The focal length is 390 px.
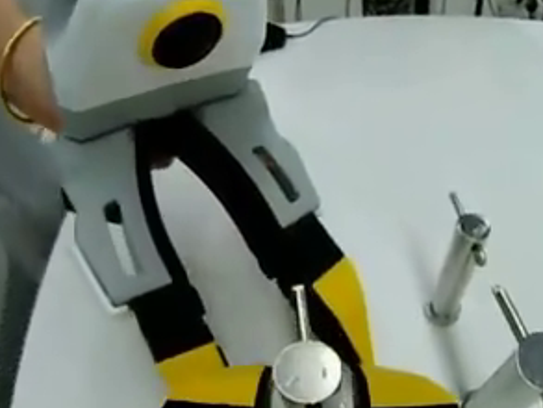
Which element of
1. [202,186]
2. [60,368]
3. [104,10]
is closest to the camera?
[104,10]

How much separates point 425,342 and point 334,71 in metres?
0.280

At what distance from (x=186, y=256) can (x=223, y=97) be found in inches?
4.08

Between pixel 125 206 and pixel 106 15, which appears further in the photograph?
pixel 125 206

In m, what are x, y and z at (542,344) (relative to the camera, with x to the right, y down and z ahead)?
(0.080, 0.043, 0.092)

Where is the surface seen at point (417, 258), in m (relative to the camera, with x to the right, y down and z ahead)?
(0.078, 0.030, 0.198)

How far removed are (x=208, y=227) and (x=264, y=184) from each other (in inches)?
3.77

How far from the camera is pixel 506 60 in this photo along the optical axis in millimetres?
363

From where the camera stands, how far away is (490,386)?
10.9cm

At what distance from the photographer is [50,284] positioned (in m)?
0.213

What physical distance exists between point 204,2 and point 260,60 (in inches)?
12.67

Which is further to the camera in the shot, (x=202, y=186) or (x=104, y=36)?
(x=202, y=186)

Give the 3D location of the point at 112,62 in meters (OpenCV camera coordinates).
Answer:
(-0.045, -0.039, 0.099)

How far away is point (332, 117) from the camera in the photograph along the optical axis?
0.999 feet

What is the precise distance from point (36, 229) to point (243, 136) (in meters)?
0.194

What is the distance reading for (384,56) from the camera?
1.251 ft

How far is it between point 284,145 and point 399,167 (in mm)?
125

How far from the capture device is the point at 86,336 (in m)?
0.186

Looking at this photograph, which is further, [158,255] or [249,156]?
[249,156]

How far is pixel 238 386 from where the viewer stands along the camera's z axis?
0.096 meters

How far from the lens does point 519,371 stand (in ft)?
0.291

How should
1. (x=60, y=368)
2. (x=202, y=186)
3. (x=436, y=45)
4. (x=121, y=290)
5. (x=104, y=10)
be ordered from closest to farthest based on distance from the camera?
(x=104, y=10), (x=121, y=290), (x=60, y=368), (x=202, y=186), (x=436, y=45)

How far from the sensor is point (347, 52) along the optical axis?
394 mm
